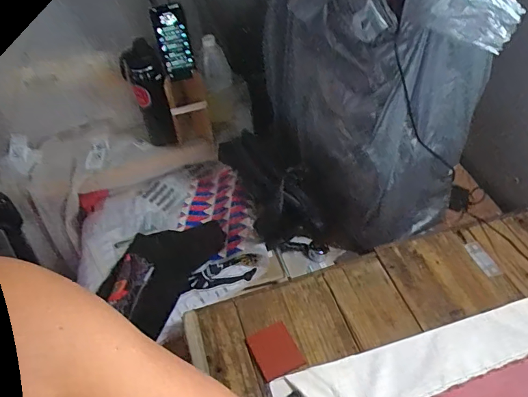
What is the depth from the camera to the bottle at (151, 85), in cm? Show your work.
Edge pixels: (132, 41), (177, 143)
Actual size across the line of sight: about 27.0 cm
Size in the image = sqrt((177 - 132)^2 + (143 - 41)^2) = 111 px
Focal length: about 430 px
Distance from the camera = focal length * actual size / size in the image = 430 * 27.0 / 111 = 104.6 cm
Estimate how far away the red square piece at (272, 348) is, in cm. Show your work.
Edge pixels: (263, 328), (286, 373)
Actual size across the line of sight: about 9.3 cm
Size in the image = sqrt((286 - 263)^2 + (373 - 328)^2) = 51 px
Distance from the camera = focal length * actual size / size in the image = 430 * 9.3 / 51 = 78.4 cm
